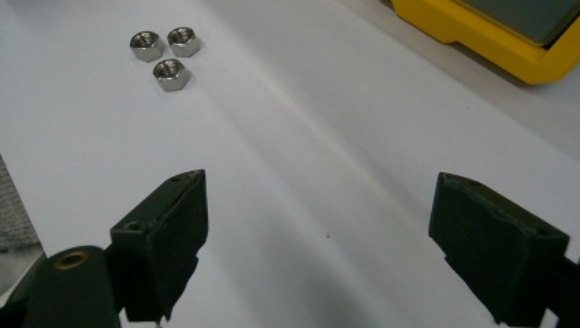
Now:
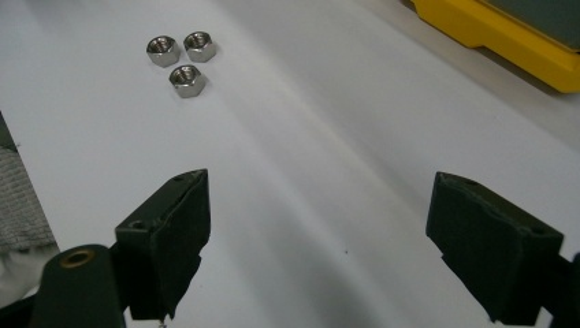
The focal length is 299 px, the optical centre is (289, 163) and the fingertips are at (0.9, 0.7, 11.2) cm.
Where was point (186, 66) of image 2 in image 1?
[170, 60]
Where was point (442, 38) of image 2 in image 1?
[419, 35]
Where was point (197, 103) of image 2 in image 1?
[182, 97]
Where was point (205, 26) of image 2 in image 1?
[189, 23]
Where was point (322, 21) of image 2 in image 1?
[303, 18]
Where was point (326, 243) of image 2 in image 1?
[318, 243]
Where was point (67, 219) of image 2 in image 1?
[52, 220]
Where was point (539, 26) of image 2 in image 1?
[507, 22]
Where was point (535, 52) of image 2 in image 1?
[504, 46]
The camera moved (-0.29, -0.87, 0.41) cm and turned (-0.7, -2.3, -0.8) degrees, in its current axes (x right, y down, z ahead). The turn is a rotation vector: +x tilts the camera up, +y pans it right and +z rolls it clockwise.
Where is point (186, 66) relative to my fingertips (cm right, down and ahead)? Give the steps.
Same point in image 1: (170, 60)
Lens distortion: small
Corrected for the turn = (170, 60) rotated by (0.7, 2.3, 0.8) degrees = (185, 56)
Parallax in y = 56 − 66 = -10 px
Pixels from centre = 56 − 163 = -107 px
Depth = (focal length × move down − pixels from centre × move ahead) ÷ parallax = (299 × (-0.87) − (-107) × 0.41) ÷ (-10) = (-260.13 − (-43.87)) ÷ (-10) = -216.26 ÷ (-10) = 21.6 cm
Right of the camera = (x − centre x) × depth ÷ focal length = (186 − 289) × 21.6 ÷ 299 = -7.4 cm
Down from the camera = (y − centre y) × depth ÷ focal length = (66 − 163) × 21.6 ÷ 299 = -7.0 cm
Offset = (right, down, depth) − fingertips = (-7.4, -7.0, 21.6) − (0.9, 0.7, 11.2) = (-8.3, -7.7, 10.4) cm
Would closing now pinch that exact spot? no
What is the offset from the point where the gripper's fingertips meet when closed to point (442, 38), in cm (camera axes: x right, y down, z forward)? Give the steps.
Same point in image 1: (419, 35)
Lens distortion: small
Corrected for the turn = (419, 35) rotated by (0.7, 2.3, 0.8) degrees = (436, 30)
Parallax in y = 30 − 38 = -8 px, too small to triangulate
Depth ≈ 22.8 cm
Right of the camera ≈ 11.8 cm
Down from the camera ≈ -9.7 cm
Offset = (right, down, depth) − fingertips = (11.8, -9.7, 22.8) − (0.9, 0.7, 11.2) = (10.9, -10.4, 11.6) cm
Would closing now pinch that exact spot? no
